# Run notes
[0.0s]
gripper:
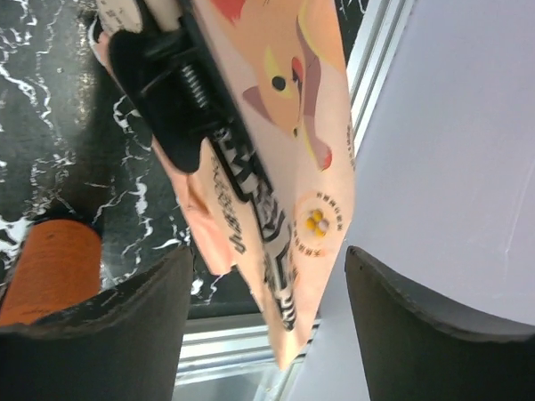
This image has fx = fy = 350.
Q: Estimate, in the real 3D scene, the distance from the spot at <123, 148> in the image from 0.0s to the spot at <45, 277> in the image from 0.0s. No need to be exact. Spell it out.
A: Ten centimetres
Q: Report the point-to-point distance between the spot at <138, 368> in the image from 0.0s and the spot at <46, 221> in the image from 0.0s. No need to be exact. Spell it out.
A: Twenty-two centimetres
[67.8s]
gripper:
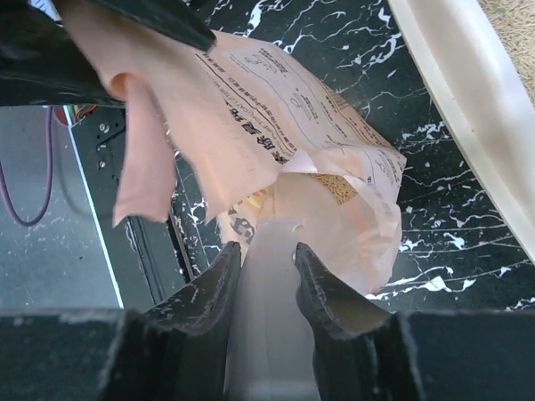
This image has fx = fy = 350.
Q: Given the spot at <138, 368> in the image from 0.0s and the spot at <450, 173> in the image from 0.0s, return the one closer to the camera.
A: The spot at <138, 368> in the image from 0.0s
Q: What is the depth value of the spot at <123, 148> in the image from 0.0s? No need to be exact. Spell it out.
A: Twenty-six centimetres
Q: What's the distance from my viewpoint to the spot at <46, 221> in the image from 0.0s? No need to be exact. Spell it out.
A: Twenty-six centimetres
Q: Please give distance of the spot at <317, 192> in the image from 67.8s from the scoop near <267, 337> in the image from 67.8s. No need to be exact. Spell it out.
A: Eleven centimetres
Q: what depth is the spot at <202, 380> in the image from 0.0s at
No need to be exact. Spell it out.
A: Forty-four centimetres
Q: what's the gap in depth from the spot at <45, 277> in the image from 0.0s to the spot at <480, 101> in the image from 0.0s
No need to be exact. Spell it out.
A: Five centimetres
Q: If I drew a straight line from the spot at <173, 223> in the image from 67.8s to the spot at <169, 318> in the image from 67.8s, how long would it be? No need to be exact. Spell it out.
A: Forty-three centimetres
